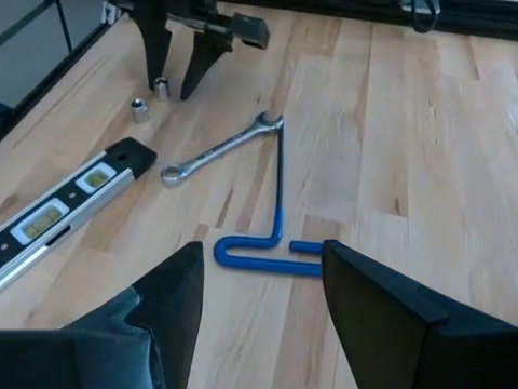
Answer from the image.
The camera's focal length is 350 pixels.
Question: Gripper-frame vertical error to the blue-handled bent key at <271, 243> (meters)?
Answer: Down: 0.079 m

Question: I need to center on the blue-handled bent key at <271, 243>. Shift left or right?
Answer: Right

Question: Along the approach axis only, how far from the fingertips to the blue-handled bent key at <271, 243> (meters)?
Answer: 0.156 m

